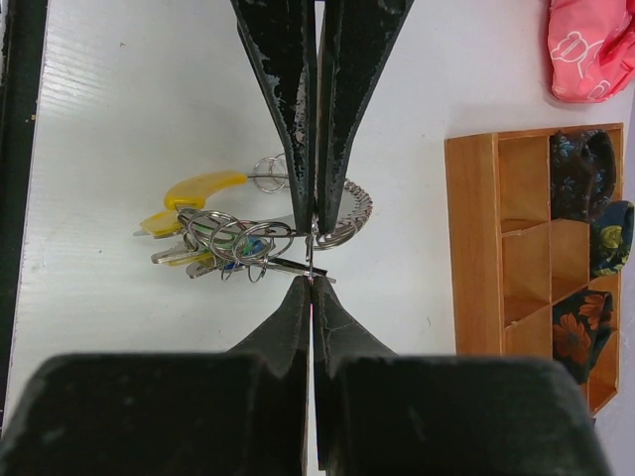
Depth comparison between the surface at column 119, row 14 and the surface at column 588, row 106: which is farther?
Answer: the surface at column 588, row 106
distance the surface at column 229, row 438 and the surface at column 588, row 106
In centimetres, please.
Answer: 60.7 cm
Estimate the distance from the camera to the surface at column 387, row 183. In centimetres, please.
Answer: 31.3 cm
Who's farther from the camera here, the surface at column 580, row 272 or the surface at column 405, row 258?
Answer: the surface at column 580, row 272
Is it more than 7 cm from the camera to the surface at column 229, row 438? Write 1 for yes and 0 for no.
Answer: 0
